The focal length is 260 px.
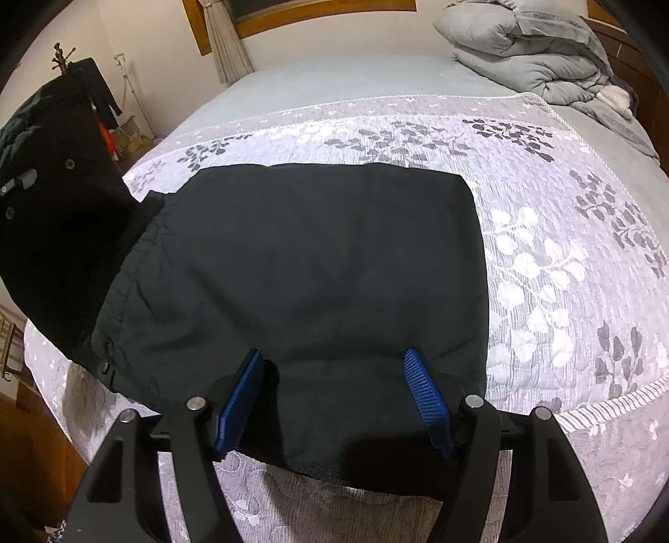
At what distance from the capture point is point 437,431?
0.07 metres

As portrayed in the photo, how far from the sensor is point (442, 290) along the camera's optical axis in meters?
0.14

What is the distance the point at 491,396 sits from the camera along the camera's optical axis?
12.8cm

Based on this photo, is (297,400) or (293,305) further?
(293,305)

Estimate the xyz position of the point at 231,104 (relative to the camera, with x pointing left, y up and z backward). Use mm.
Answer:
(381, 671, -729)

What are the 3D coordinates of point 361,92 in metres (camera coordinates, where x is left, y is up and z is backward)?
(-0.073, 0.501, -0.530)

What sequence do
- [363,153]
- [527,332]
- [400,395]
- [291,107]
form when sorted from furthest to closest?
[291,107] > [363,153] > [527,332] > [400,395]

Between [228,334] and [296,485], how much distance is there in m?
0.10

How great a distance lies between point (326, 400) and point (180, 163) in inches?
22.06

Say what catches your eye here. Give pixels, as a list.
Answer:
- grey duvet [534, 54]

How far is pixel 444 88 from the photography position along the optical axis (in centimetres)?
49.2

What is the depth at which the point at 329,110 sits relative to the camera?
1.550ft

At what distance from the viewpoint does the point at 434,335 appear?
0.410 feet

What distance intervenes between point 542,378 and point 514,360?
2.8 centimetres

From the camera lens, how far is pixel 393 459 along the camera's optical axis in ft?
0.32

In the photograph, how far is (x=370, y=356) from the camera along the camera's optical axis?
125 mm

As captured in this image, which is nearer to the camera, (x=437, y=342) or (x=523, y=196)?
(x=437, y=342)

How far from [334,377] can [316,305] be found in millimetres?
40
